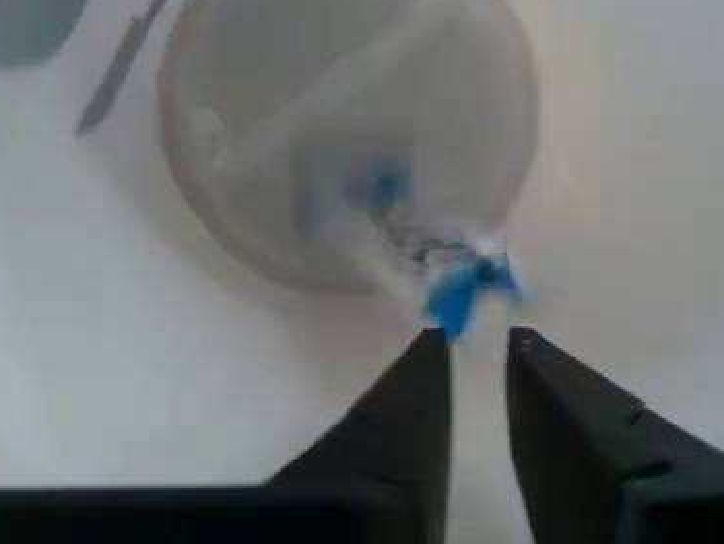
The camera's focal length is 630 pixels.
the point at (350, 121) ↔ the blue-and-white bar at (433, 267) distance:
5.1 centimetres
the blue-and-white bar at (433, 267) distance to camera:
19.5 centimetres
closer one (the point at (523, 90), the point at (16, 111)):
The point at (16, 111)
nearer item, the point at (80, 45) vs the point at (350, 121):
The point at (80, 45)
